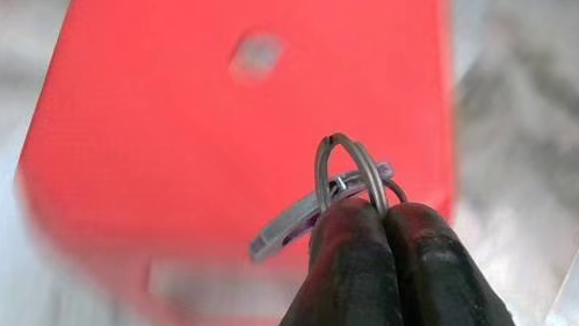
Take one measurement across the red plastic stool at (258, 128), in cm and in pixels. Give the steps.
Actual span ≈ 26.0 cm
Edge pixels: (30, 128), (450, 128)
Apparent span = 450 - 30 = 420 px
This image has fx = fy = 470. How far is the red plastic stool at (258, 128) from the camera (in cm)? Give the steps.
Depth = focal length * actual span / apparent span = 470 * 26.0 / 420 = 29.1 cm
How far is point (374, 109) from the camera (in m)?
0.298
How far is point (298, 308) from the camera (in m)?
0.061
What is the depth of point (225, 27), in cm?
31.7
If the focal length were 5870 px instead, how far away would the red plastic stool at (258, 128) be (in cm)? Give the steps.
Depth = focal length * actual span / apparent span = 5870 * 26.0 / 420 = 363.4 cm
